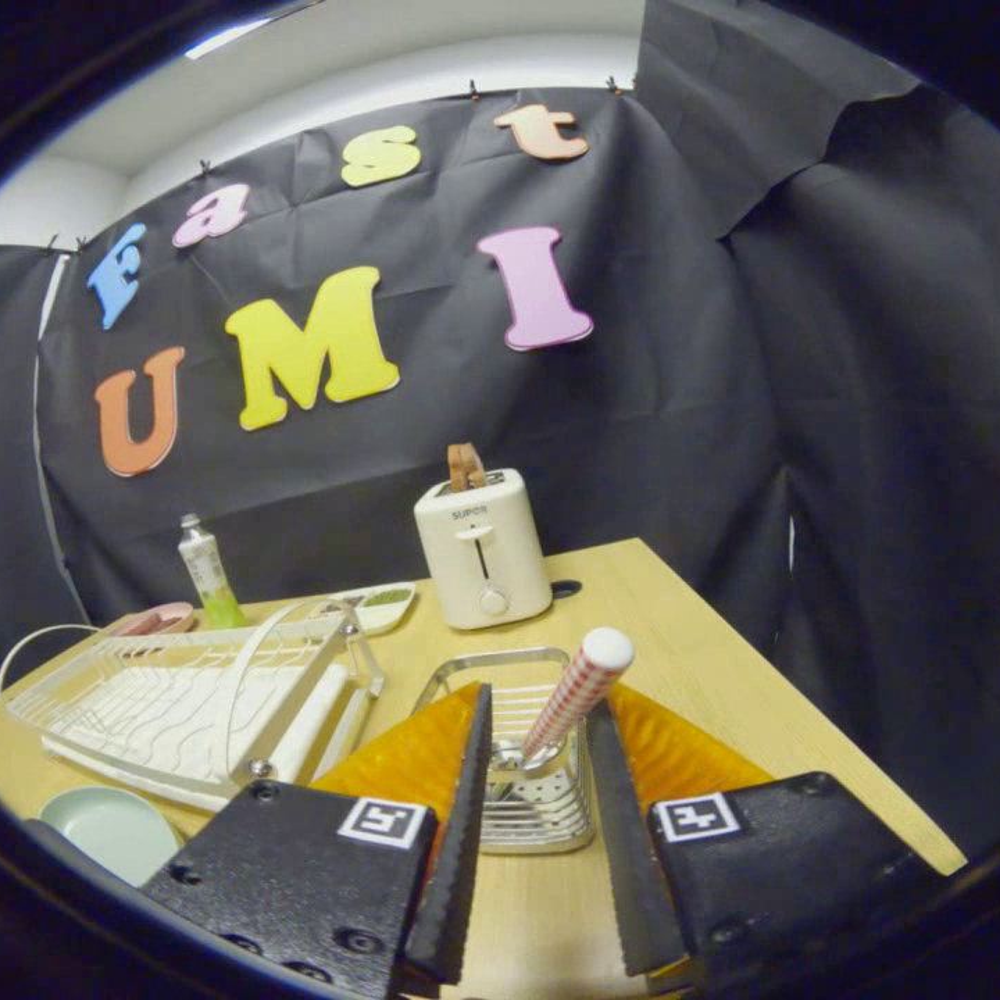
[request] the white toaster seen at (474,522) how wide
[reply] Around 11.7 cm.
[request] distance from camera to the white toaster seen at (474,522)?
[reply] Around 43.8 cm.
